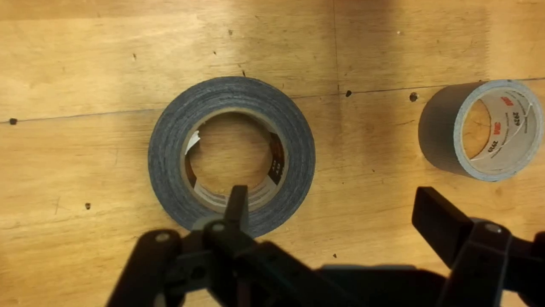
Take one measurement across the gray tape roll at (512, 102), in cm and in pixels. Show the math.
Actual size ~ 8.9 cm
Edge pixels: (475, 82), (487, 181)
Apparent size = sqrt((487 - 475)**2 + (181 - 82)**2) = 100 px
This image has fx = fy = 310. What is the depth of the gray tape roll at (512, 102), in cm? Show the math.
Distance from the camera = focal length * actual size / apparent size = 310 * 8.9 / 100 = 27.6 cm
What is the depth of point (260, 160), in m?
0.292
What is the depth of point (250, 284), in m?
0.093
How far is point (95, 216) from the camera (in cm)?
27.0
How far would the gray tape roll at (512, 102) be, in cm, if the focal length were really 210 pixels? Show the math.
Distance from the camera = focal length * actual size / apparent size = 210 * 8.9 / 100 = 18.7 cm
